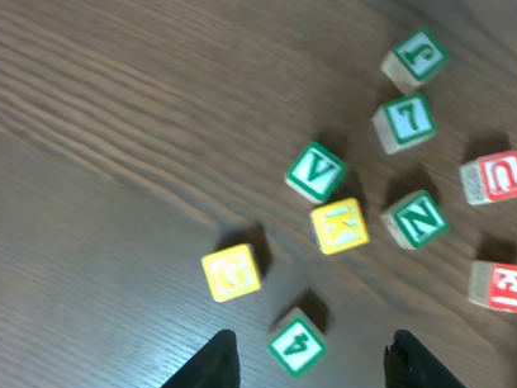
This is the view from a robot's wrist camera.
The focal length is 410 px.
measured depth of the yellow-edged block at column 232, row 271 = 10.3 in
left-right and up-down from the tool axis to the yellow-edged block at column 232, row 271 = left by 1.9 in; down by 3.1 in
